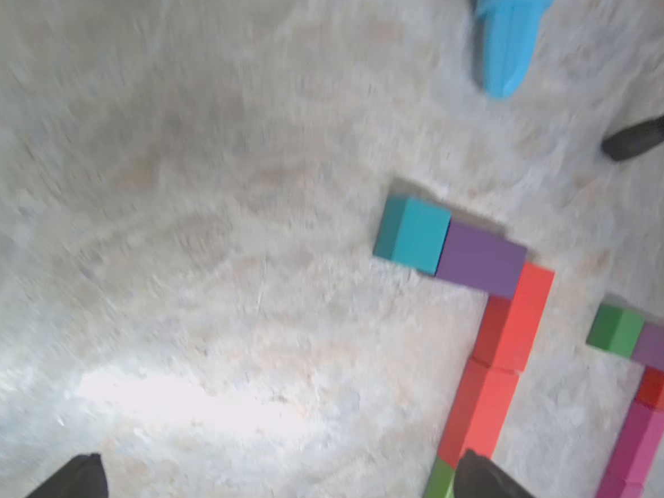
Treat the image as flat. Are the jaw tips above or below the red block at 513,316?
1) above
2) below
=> 2
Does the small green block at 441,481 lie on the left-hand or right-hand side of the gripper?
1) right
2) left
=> 1
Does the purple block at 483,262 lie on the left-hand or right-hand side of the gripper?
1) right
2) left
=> 1
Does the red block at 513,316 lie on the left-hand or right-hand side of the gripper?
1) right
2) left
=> 1
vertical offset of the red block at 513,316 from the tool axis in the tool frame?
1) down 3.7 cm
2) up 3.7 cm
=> 1
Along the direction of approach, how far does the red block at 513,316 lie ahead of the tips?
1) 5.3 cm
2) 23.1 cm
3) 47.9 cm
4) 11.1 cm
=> 4
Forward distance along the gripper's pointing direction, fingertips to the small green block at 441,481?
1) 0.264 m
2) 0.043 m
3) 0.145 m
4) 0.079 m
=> 4
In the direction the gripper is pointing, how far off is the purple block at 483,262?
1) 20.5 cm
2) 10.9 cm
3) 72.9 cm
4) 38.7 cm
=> 2
